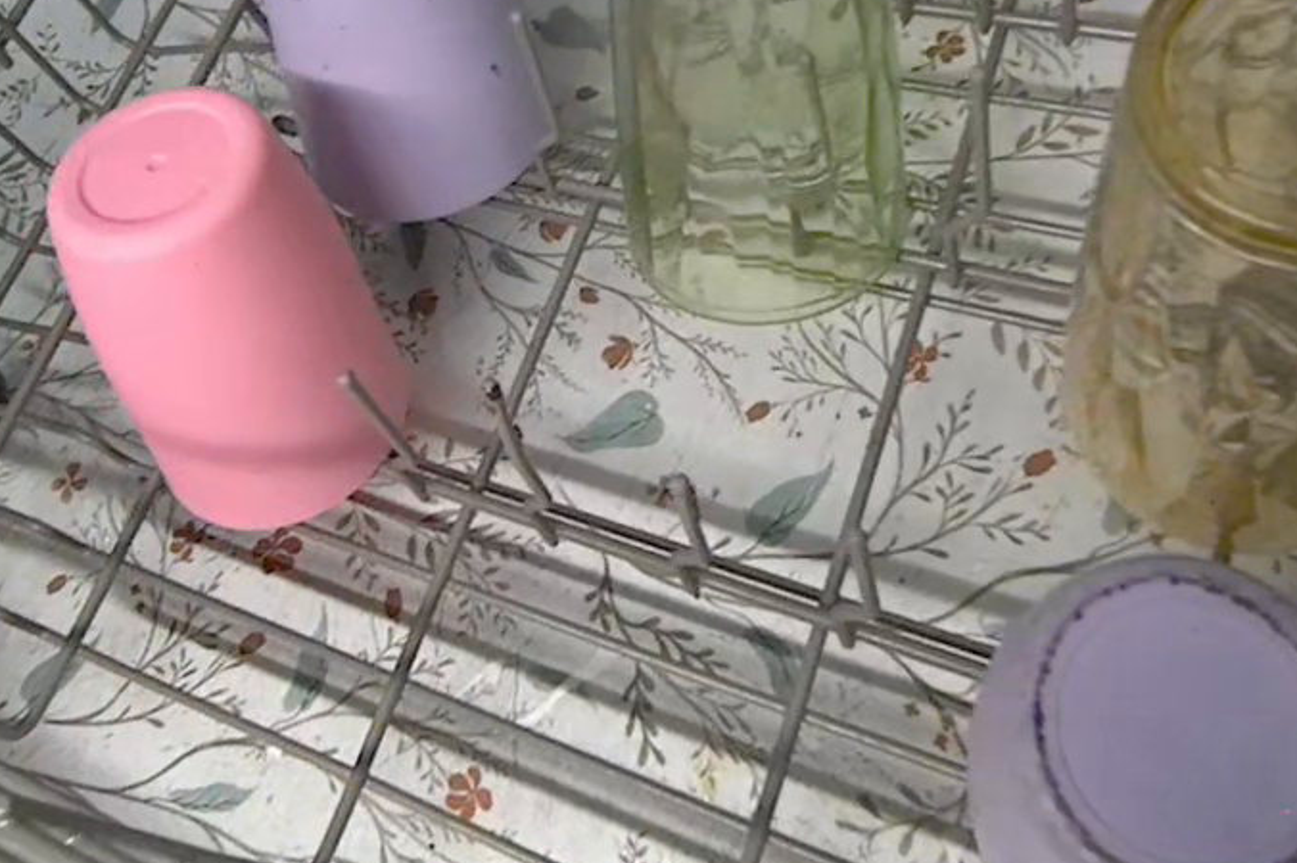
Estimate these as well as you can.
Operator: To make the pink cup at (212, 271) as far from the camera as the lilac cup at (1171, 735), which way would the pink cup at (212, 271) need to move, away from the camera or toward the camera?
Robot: toward the camera
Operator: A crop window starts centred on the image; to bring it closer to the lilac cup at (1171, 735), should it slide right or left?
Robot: right
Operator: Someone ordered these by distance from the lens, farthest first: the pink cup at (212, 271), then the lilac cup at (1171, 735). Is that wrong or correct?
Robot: correct
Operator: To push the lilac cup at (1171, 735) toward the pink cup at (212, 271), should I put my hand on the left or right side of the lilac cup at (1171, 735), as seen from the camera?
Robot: right
